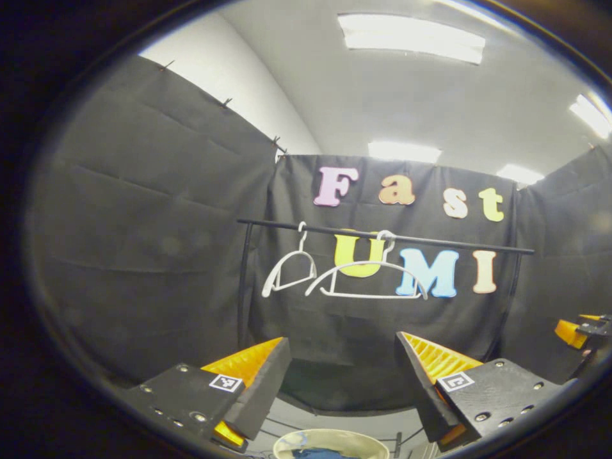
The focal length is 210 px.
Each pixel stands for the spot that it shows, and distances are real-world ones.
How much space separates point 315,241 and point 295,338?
0.72 m

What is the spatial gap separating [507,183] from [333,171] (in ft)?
3.82

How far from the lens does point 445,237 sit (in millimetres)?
927

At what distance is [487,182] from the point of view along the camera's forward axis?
0.83 meters

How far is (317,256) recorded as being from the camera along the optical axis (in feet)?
3.90

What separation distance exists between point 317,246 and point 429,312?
78.5cm

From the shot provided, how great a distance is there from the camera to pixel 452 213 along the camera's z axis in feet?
3.04

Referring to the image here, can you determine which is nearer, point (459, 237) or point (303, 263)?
point (459, 237)

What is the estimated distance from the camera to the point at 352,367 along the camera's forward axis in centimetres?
97.1

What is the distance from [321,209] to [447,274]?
0.86 metres

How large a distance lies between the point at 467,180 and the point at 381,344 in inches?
48.45

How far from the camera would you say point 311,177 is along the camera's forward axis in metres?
1.30

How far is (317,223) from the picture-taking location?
1236 mm

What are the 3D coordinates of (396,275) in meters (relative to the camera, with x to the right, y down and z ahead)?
(0.491, 0.291, 1.016)

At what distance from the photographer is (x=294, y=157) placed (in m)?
1.34

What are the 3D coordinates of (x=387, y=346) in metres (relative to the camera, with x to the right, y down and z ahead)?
(0.442, 0.773, 0.934)

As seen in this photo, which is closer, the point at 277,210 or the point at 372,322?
the point at 372,322

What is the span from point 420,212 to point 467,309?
704 mm

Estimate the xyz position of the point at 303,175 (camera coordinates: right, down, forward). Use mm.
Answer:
(-23, -409, 1315)

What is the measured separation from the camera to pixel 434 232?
0.96 m

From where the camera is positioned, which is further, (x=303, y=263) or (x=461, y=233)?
(x=303, y=263)
